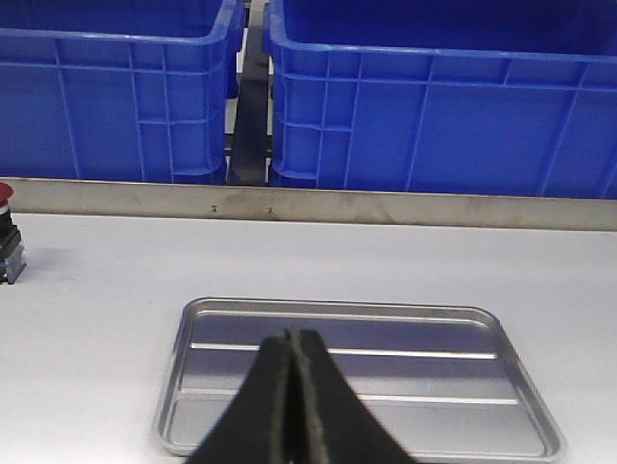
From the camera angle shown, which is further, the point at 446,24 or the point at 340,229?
the point at 446,24

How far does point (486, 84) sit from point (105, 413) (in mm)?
410

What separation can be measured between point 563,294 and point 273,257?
25.0 cm

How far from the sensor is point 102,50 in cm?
49.2

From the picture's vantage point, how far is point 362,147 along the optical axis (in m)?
0.561

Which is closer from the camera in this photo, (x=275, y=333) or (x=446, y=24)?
(x=275, y=333)

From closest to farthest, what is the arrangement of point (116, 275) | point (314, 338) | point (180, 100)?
1. point (314, 338)
2. point (116, 275)
3. point (180, 100)

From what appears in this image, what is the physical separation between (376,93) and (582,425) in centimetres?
31.1

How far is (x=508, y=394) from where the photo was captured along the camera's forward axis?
0.384 metres

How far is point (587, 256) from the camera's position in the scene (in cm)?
56.5

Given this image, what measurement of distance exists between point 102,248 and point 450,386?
1.050 ft

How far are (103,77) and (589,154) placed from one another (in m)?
0.461

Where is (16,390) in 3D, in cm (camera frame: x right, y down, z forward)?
(-18.3, 9.9, 35.8)

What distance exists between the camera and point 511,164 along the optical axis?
1.895 ft

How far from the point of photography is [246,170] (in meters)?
0.600

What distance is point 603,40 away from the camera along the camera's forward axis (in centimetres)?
71.8

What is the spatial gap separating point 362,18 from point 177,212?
0.396 meters

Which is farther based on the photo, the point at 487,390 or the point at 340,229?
the point at 340,229

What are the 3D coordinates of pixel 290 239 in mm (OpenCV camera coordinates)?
(-17, 7, 557)

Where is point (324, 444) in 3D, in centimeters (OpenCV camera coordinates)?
(0.2, 2.8, 7.6)

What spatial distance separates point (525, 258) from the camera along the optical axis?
0.553m

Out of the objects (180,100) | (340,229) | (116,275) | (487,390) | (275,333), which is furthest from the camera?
(340,229)

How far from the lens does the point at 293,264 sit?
516 millimetres
